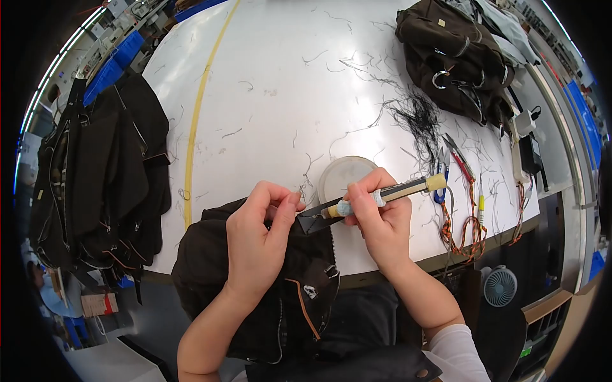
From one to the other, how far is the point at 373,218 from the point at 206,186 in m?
0.281

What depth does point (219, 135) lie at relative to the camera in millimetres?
323

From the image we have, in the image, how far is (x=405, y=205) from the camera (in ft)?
0.579

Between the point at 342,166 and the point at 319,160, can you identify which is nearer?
the point at 342,166

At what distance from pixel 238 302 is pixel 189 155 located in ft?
0.976

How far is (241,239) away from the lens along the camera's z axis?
162mm

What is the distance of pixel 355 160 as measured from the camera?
25.7cm

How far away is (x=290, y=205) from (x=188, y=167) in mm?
259

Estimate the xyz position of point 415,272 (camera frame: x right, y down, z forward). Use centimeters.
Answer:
(12.1, 9.9, 20.1)

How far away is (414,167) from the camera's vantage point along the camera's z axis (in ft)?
0.944

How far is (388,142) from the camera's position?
0.297 metres

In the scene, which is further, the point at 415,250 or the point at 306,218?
the point at 415,250

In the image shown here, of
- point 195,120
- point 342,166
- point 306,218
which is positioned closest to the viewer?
point 306,218

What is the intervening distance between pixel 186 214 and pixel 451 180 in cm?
47.1

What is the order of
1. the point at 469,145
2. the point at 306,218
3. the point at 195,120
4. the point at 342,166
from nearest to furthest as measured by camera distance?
the point at 306,218, the point at 342,166, the point at 469,145, the point at 195,120

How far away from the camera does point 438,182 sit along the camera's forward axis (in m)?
0.154

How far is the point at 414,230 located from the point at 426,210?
38 millimetres

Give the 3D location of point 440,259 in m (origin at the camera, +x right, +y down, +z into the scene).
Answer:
(0.202, 0.112, 0.255)

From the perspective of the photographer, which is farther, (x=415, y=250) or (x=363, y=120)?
(x=363, y=120)

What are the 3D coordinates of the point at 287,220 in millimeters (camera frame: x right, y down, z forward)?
(-27, 28, 186)

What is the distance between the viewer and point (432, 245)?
0.259 meters

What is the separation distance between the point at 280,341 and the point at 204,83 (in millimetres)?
532

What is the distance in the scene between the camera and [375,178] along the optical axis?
0.181m
